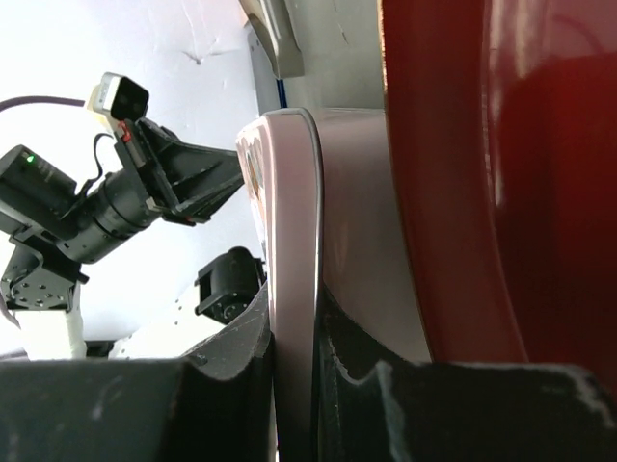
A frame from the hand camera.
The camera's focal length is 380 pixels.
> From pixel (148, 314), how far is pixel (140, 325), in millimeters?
About 36 millimetres.
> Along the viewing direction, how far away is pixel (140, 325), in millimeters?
About 838 millimetres.
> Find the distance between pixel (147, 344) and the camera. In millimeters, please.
It's about 500 millimetres away.
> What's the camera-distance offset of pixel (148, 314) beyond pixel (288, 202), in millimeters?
Around 730 millimetres deeper.
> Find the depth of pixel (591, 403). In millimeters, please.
About 32 millimetres from the camera.
